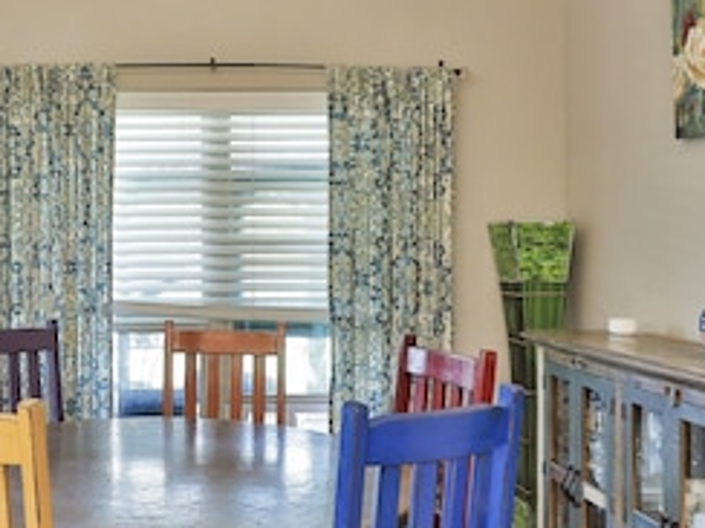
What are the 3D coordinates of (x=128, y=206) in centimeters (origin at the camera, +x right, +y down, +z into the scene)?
(-102, -26, 396)

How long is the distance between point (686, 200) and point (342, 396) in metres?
1.56

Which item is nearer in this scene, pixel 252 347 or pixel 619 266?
pixel 252 347

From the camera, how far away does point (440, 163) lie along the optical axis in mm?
4107

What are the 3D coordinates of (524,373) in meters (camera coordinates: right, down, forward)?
(0.68, 0.45, 4.02)

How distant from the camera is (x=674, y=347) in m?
3.12

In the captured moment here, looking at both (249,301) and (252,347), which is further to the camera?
(249,301)

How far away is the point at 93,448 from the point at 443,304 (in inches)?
76.5

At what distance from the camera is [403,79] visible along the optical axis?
13.3 feet

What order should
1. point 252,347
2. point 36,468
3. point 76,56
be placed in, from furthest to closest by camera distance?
point 76,56
point 252,347
point 36,468

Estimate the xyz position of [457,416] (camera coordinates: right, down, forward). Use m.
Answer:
(0.18, 0.29, 1.80)

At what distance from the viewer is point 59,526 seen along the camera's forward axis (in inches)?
75.6

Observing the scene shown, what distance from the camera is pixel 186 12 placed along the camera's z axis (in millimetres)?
3961

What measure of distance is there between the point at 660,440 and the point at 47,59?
2825 millimetres

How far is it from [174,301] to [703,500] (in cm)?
222

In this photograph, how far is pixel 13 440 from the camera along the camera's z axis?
155 cm

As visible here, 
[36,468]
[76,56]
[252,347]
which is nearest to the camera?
[36,468]

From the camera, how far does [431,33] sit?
4204mm

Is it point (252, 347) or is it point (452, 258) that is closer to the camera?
point (252, 347)

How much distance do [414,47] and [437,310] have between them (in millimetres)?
1192

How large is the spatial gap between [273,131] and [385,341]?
1061 mm

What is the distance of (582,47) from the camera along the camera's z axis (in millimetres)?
4168

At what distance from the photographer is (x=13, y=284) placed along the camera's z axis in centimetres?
375
